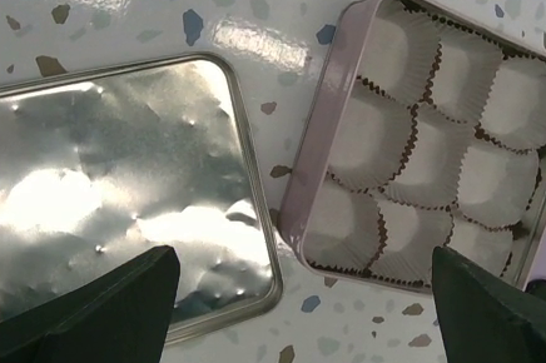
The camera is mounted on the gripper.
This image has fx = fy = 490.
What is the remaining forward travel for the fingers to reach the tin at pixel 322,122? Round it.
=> Roughly 15 centimetres ahead of the tips.
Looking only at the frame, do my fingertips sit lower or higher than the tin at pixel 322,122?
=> In the frame, the fingertips appear lower than the tin at pixel 322,122.
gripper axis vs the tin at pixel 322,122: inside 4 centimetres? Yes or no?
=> No
